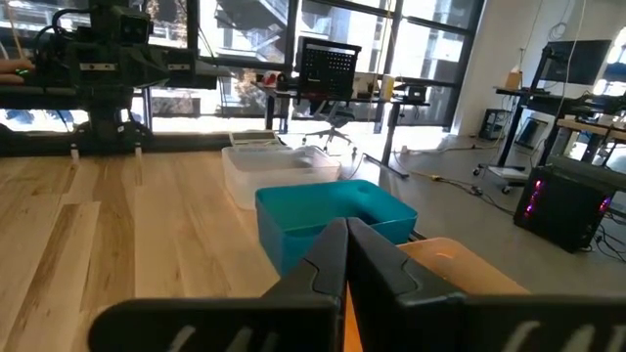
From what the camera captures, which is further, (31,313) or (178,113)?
(178,113)

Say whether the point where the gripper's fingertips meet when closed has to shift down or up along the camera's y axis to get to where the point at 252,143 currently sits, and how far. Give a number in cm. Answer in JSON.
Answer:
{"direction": "up", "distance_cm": 9.8}

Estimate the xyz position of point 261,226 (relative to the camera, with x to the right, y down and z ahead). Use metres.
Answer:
(-0.072, 0.062, 0.401)

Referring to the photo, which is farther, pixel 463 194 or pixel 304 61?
pixel 463 194

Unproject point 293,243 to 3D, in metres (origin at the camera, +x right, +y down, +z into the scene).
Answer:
(-0.025, 0.067, 0.322)

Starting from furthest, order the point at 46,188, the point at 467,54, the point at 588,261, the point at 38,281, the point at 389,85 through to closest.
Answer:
the point at 467,54 > the point at 389,85 > the point at 588,261 > the point at 46,188 > the point at 38,281

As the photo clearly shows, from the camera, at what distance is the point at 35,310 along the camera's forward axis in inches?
11.02

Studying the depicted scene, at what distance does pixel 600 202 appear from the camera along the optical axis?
2099mm

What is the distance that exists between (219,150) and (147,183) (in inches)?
9.07

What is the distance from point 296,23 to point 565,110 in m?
2.897

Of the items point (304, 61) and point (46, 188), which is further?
point (304, 61)

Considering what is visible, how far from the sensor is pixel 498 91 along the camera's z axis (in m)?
3.301

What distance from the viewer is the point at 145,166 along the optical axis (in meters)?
0.607

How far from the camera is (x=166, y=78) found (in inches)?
20.81

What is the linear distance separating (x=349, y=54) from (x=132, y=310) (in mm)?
2690

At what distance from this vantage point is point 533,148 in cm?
481.0

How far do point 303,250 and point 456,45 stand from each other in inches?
209.80

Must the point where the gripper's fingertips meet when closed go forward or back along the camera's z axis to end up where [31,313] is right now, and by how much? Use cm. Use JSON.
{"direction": "forward", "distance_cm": 16.7}

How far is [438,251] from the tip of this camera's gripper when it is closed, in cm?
27.8

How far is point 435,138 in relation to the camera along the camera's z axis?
4868 mm

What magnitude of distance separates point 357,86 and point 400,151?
1480 millimetres

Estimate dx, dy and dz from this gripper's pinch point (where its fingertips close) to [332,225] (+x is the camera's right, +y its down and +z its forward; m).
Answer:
(-0.006, -0.004, -0.011)

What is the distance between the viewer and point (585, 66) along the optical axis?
9.158 feet

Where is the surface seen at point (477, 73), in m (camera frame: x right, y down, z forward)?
(2.449, -1.597, 4.867)

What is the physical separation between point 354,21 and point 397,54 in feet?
2.723

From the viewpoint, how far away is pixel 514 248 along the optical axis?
2.217 metres

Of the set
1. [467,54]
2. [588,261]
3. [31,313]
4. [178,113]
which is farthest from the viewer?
[467,54]
